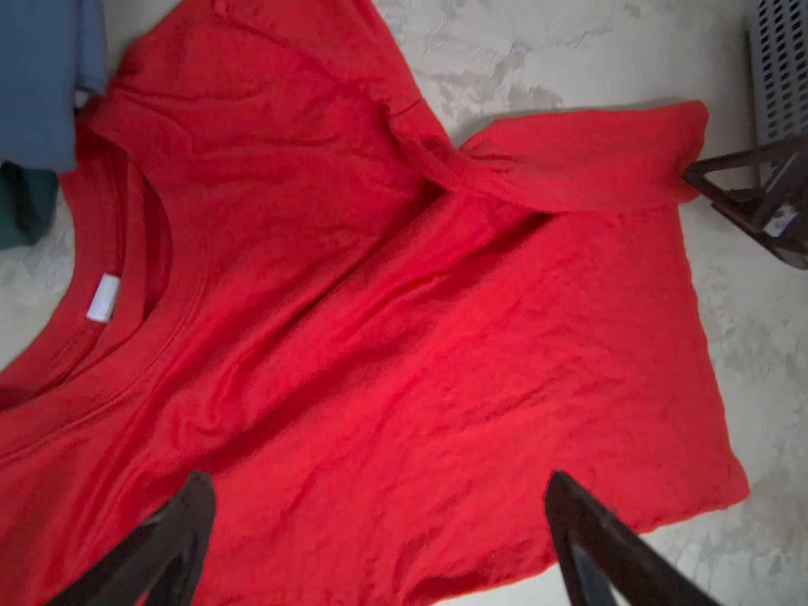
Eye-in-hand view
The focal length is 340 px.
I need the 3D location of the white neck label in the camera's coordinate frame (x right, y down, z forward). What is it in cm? -16.9, 0.3, 20.6
